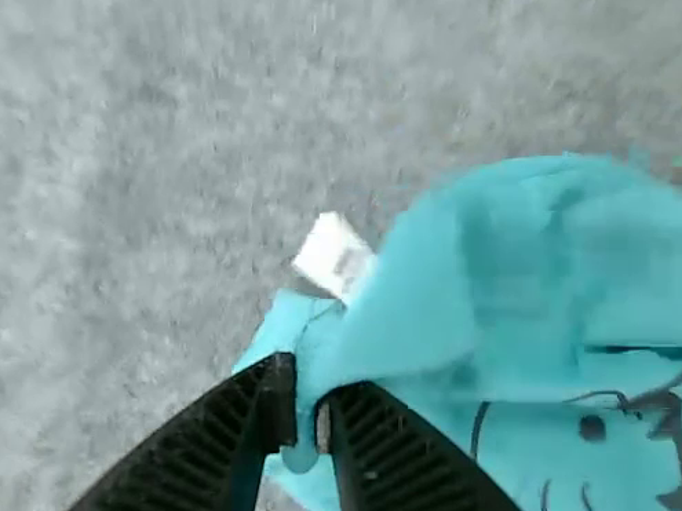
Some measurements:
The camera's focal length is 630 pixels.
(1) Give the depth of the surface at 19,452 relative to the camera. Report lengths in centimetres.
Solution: Approx. 19.5 cm.
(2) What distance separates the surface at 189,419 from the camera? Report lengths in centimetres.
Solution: Approx. 10.7 cm.
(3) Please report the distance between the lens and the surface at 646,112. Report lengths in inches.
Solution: Approx. 8.4 in.
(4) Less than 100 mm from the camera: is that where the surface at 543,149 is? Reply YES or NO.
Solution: NO.
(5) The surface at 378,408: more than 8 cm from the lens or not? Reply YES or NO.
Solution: YES.
